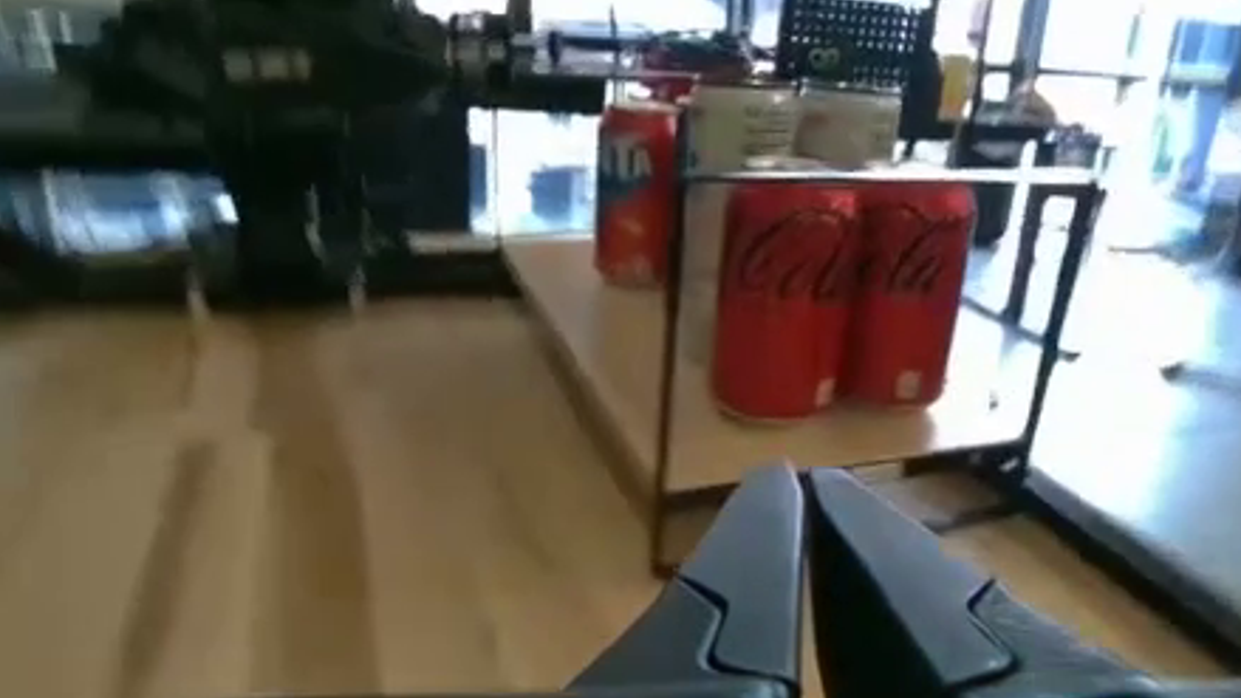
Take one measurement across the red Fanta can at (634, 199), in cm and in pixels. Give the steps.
Physical size ~ 12.4 cm
Edges: (630, 283), (639, 100)
Size in the image = sqrt((639 - 630)**2 + (283 - 100)**2) = 183 px
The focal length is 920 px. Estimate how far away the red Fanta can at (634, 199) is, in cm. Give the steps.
Depth = focal length * physical size / size in the image = 920 * 12.4 / 183 = 62.3 cm
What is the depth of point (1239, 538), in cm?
218.3
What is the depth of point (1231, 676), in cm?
37.5
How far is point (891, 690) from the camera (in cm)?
6.9
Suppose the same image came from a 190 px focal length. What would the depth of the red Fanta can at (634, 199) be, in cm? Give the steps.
Depth = focal length * physical size / size in the image = 190 * 12.4 / 183 = 12.9 cm
